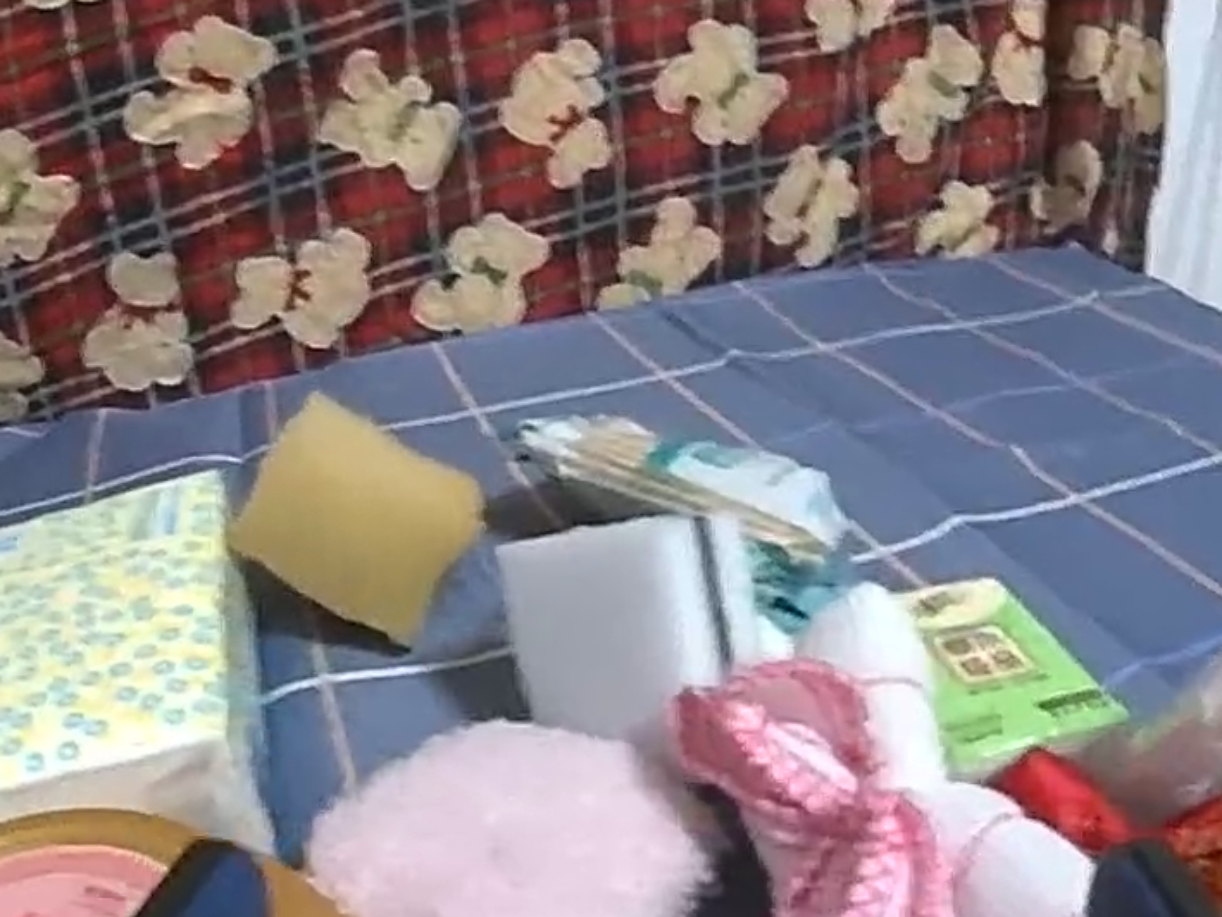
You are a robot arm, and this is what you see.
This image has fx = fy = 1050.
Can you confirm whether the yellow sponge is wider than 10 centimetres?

no

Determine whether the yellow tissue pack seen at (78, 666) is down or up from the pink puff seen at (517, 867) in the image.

up

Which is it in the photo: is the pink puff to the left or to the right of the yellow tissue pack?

right

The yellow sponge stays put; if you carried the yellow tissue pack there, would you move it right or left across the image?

right

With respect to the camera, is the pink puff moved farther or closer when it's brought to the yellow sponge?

farther

